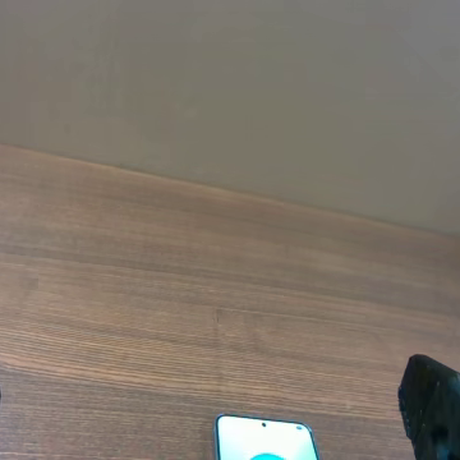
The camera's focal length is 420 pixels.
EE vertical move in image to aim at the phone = down
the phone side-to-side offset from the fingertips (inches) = 1.3 right
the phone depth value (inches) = 10.7
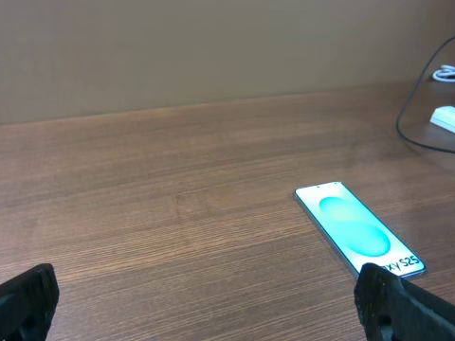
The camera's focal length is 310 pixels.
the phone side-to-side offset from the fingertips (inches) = 6.4 right
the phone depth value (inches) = 12.5
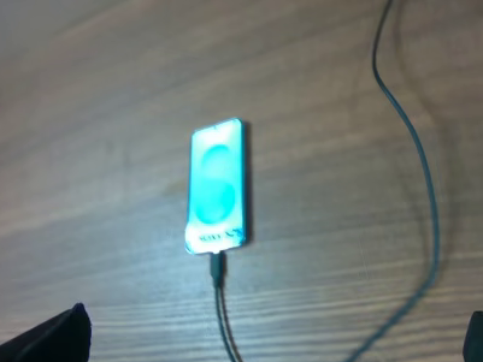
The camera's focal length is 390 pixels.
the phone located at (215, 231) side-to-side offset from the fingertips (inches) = 2.5 left
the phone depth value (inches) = 15.6
